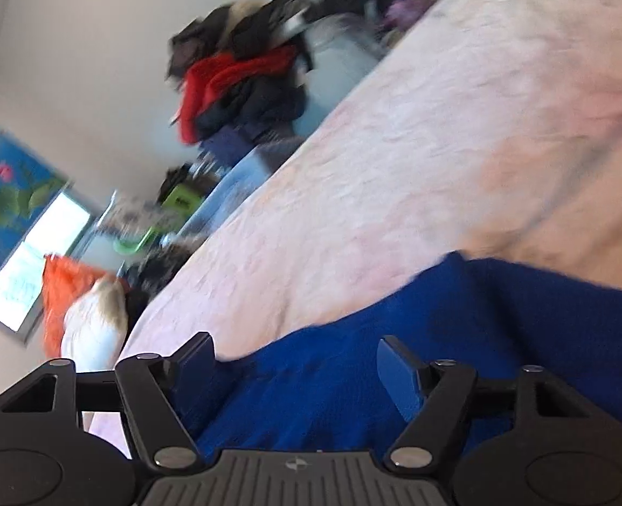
For this image, is the camera closer to the spot at pixel (248, 261) or not, when compared with the spot at pixel (318, 388)?
[a] Yes [b] No
b
Is it the case that the spot at pixel (364, 436) is closer to the camera than the spot at pixel (24, 150)?
[a] No [b] Yes
b
Find the distance between the spot at pixel (7, 299) and the spot at pixel (318, 388).
[a] 156 cm [b] 706 cm [c] 258 cm [d] 427 cm
c
Straight-line distance, the spot at pixel (593, 148) to the spot at pixel (364, 436)?
[a] 27 cm [b] 17 cm
b
Which one is deeper in the image, the spot at pixel (593, 148) or the spot at pixel (7, 299)?
[a] the spot at pixel (593, 148) [b] the spot at pixel (7, 299)
b
